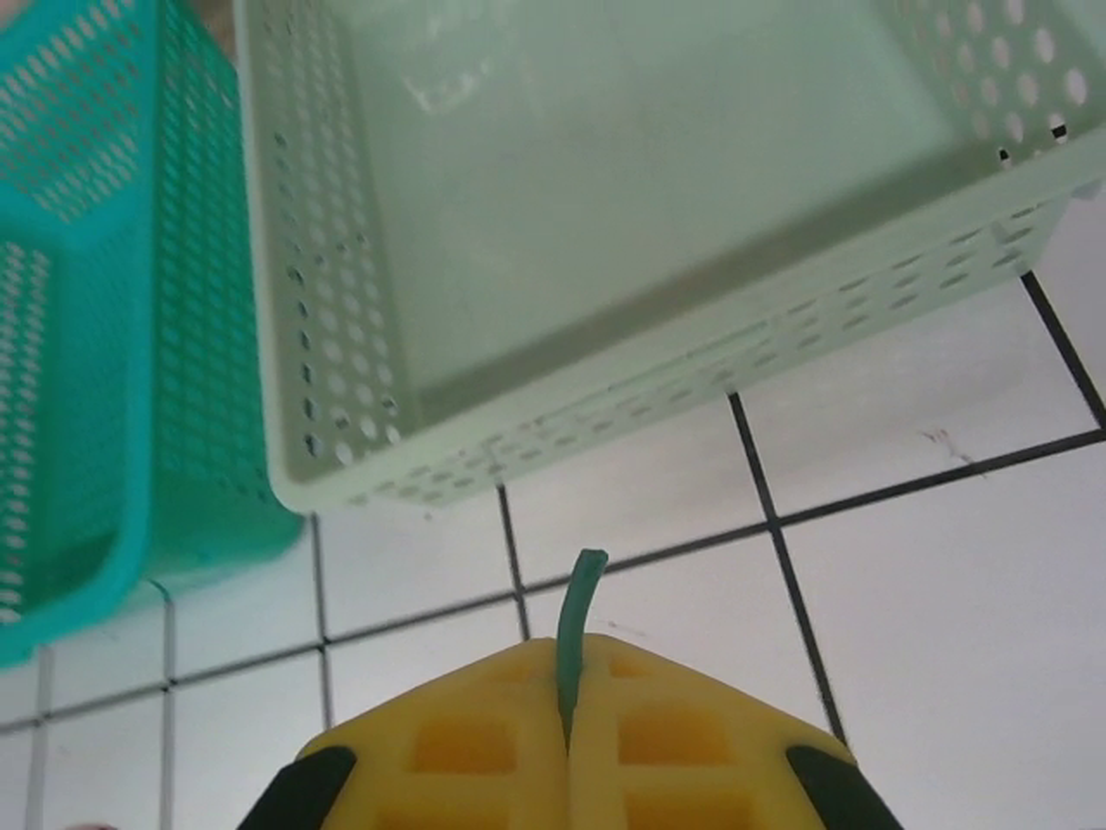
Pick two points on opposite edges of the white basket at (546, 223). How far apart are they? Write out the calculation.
True size: about 26.6 cm
Opposite edges: (254, 255), (1039, 255)
Size in the image = 1039 - 254 = 785 px
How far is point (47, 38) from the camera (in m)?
0.372
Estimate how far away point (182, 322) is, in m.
0.261
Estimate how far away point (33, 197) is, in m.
0.450
